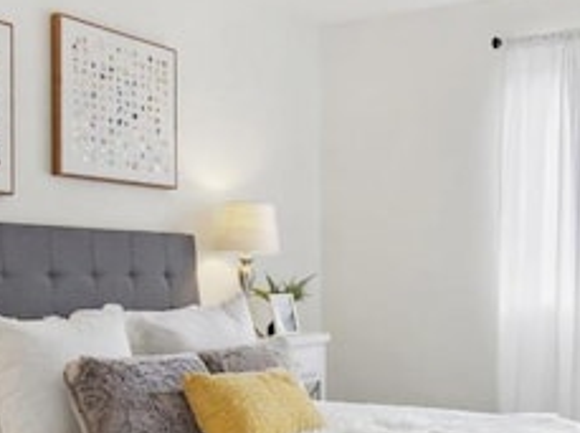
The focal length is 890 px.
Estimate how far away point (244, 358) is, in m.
2.907
